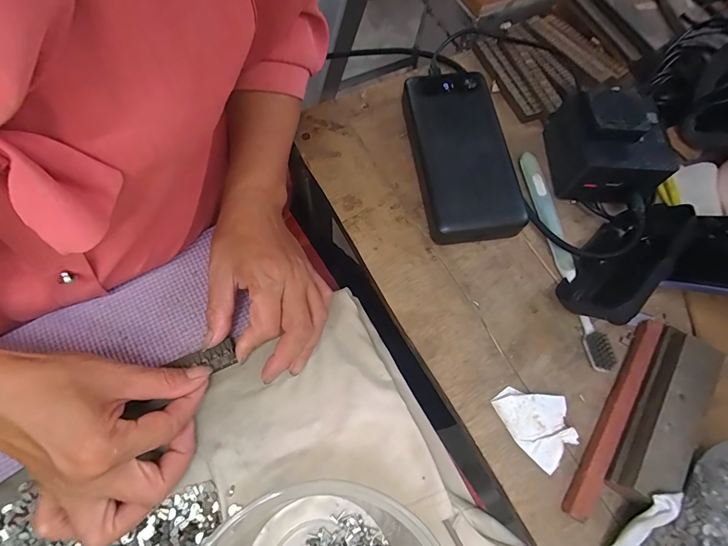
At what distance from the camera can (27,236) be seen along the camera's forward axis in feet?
0.68

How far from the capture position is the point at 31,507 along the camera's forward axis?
24.3 centimetres

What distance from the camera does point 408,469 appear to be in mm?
262

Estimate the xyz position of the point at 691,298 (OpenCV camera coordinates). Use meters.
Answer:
(0.254, 0.020, 0.302)

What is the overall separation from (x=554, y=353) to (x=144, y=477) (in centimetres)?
28.3

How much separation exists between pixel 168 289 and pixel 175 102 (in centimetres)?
16.4

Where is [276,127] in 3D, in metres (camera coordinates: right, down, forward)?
(-0.071, -0.118, 0.309)

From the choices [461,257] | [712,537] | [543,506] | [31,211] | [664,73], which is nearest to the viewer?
[31,211]

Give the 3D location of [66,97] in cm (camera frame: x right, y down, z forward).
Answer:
(-13.1, -7.7, 16.6)

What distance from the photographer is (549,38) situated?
1.255 feet

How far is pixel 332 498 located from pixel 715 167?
0.40 metres

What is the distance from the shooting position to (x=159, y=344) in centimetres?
29.2

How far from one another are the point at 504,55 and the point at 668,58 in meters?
0.14

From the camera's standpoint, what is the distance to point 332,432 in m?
0.27

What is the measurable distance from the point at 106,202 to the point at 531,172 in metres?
0.31

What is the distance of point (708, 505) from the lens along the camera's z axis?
20.7 centimetres

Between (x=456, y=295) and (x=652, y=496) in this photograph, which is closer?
(x=652, y=496)

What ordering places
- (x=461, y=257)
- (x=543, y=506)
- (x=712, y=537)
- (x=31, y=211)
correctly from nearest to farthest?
(x=31, y=211), (x=712, y=537), (x=543, y=506), (x=461, y=257)

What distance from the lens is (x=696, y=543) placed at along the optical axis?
20.0cm

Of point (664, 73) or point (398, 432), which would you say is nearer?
point (398, 432)

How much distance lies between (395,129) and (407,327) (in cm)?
18.0

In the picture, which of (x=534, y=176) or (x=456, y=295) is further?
(x=534, y=176)

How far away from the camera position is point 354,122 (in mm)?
347
